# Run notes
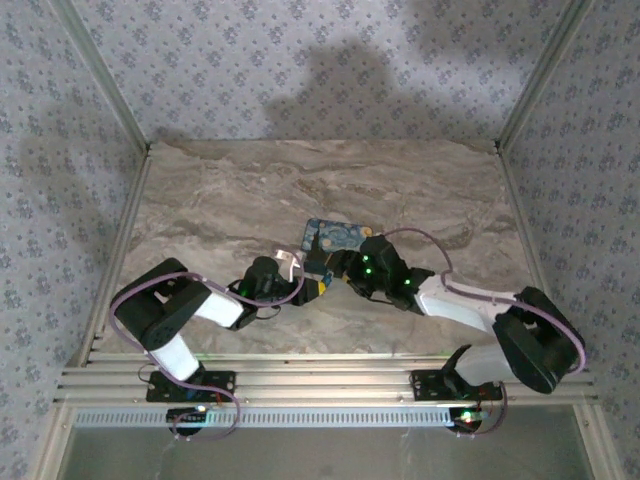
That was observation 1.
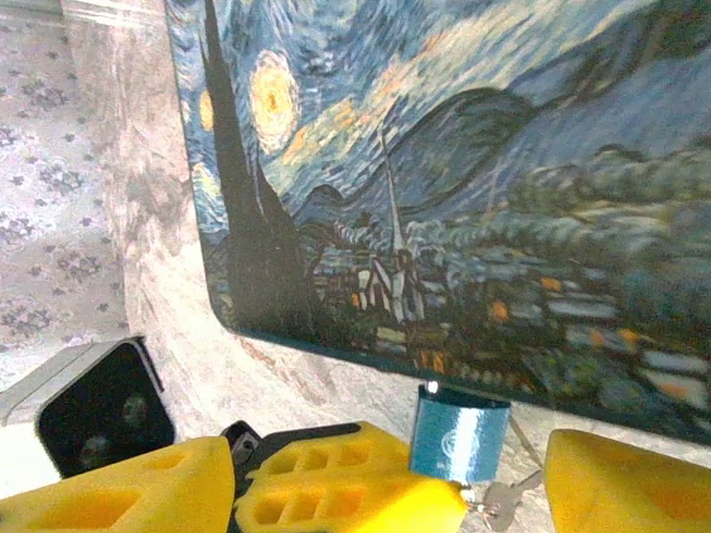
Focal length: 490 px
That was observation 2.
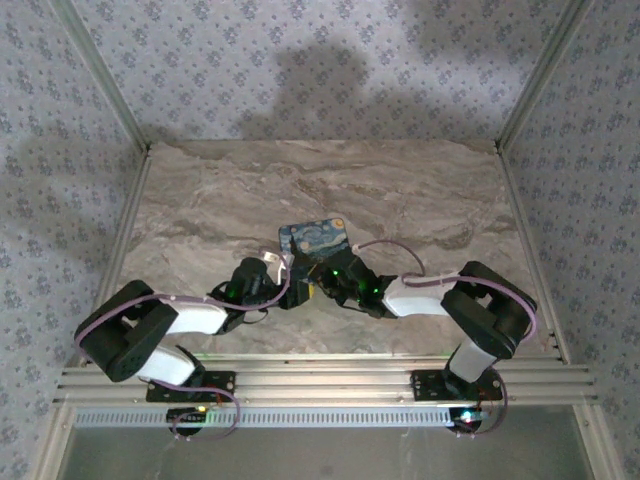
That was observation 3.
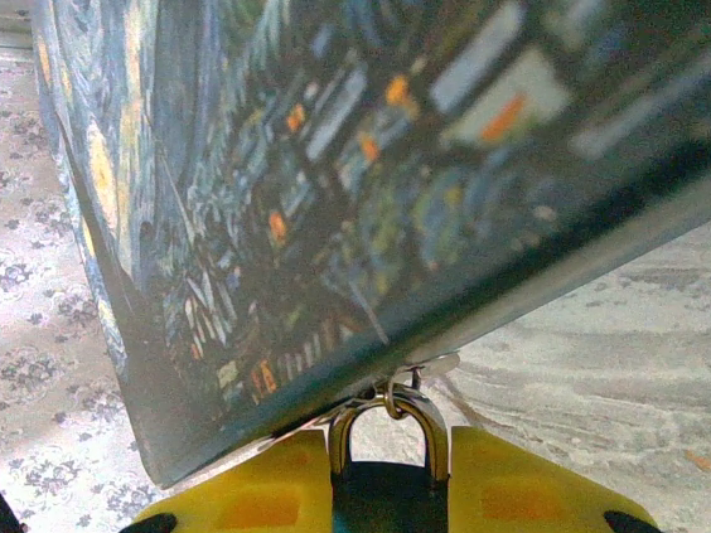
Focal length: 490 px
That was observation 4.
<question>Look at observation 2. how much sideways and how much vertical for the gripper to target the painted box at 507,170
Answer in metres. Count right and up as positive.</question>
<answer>[+0.017, +0.054]</answer>
